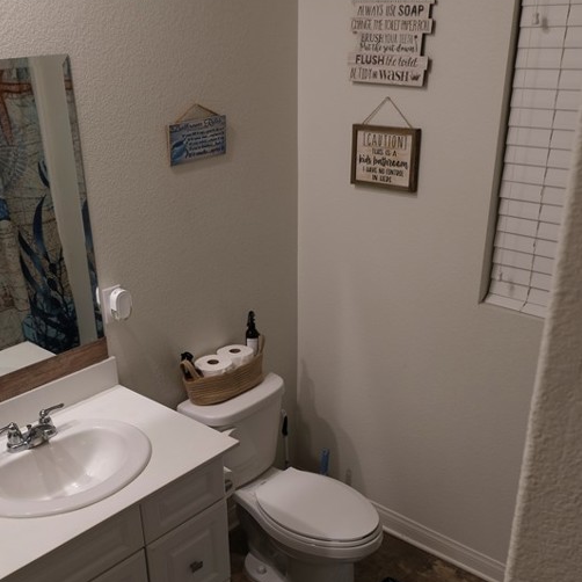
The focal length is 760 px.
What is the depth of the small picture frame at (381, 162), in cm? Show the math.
Edge pixels: (350, 158), (419, 158)
Physical size ≈ 23.5 cm
Apparent size = 419 - 350 = 69 px
Distance = focal length * physical size / apparent size = 760 * 23.5 / 69 = 258.8 cm
